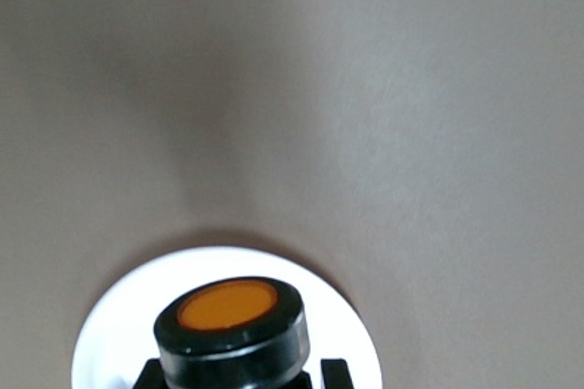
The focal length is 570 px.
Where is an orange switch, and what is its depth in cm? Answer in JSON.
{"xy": [232, 340], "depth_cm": 11.9}
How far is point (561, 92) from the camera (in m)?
0.312
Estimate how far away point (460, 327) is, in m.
0.344
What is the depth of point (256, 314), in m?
0.129
